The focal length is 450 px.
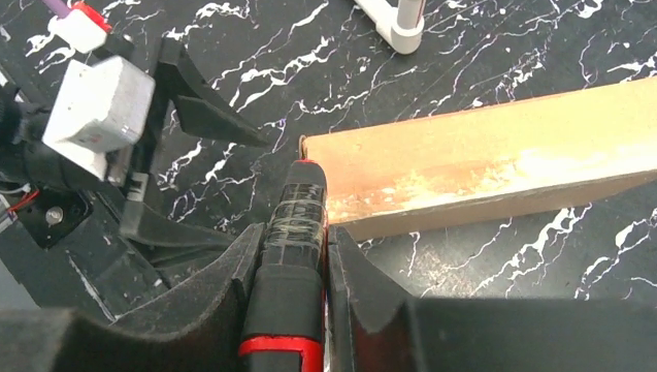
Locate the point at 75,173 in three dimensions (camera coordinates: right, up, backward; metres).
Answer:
(-0.166, 0.009, -0.289)

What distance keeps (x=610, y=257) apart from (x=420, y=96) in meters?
0.25

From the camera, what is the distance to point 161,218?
0.28 m

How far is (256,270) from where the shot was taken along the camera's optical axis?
0.370 ft

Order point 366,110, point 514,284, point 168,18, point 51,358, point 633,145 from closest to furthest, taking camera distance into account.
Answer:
point 51,358, point 633,145, point 514,284, point 366,110, point 168,18

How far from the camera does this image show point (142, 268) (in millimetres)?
479

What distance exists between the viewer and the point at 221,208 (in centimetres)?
48.4

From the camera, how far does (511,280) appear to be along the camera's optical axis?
1.457 feet

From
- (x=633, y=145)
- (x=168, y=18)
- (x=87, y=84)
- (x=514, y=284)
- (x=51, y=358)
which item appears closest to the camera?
(x=51, y=358)

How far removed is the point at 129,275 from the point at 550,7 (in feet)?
1.82

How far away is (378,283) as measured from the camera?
9.2 cm

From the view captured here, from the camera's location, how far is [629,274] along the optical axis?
17.19 inches

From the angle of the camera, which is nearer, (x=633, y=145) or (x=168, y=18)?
(x=633, y=145)

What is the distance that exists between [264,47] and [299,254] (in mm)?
449

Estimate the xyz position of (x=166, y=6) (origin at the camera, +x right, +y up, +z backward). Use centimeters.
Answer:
(-20.2, 22.3, -54.8)

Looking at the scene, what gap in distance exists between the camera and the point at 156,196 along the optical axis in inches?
13.19

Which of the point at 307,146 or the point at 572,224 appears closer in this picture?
the point at 307,146

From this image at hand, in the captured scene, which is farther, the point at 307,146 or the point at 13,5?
the point at 13,5

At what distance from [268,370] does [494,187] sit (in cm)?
22.6

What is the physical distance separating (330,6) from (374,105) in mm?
138

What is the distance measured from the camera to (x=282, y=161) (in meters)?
0.49

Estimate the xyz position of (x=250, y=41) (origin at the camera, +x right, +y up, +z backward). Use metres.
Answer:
(-0.093, 0.171, -0.527)

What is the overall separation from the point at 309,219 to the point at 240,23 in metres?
0.46
